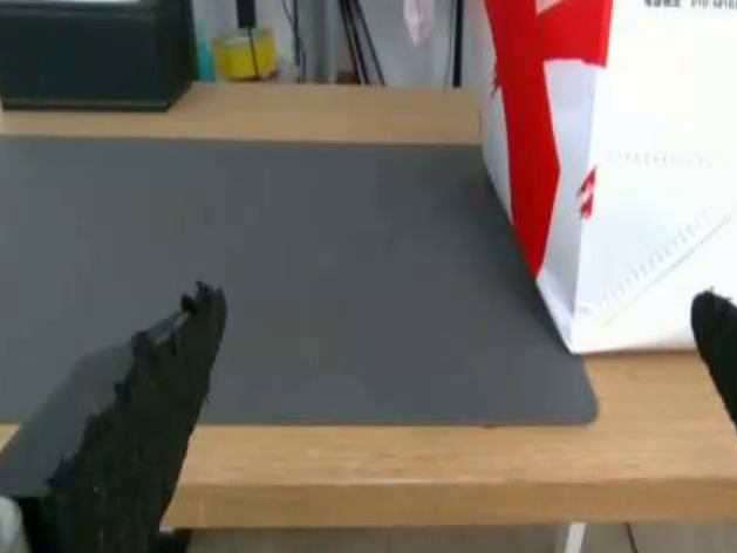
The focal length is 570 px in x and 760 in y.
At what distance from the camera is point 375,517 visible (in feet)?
0.892

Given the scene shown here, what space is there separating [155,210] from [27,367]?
17.1cm

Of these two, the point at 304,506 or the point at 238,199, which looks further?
the point at 238,199

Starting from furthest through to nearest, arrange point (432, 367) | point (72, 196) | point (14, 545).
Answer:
point (72, 196)
point (432, 367)
point (14, 545)

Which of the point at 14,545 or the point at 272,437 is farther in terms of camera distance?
the point at 272,437

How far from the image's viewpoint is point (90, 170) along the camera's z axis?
538 mm

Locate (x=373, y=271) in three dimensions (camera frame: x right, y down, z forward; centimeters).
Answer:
(0.4, -0.3, 42.1)

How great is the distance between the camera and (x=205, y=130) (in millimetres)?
634

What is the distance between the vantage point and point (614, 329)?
0.319 metres

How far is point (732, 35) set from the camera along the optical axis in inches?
10.52

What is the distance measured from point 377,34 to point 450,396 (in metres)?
2.769

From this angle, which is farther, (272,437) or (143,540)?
(272,437)

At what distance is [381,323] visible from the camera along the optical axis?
368mm

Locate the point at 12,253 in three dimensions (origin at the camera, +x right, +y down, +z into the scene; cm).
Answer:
(-25.2, -1.2, 42.5)

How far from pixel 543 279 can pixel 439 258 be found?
10.6 cm

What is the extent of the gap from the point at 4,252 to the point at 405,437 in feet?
1.050

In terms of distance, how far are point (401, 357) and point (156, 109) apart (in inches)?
19.18

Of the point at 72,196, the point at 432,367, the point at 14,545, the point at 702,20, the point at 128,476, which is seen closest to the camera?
the point at 14,545

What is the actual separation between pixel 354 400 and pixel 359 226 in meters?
0.182

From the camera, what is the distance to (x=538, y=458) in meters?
0.272

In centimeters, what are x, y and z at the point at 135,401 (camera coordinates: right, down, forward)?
(-3.8, 1.5, 9.6)

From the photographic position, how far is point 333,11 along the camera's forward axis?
2.755 m

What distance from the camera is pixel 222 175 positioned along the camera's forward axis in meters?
0.545
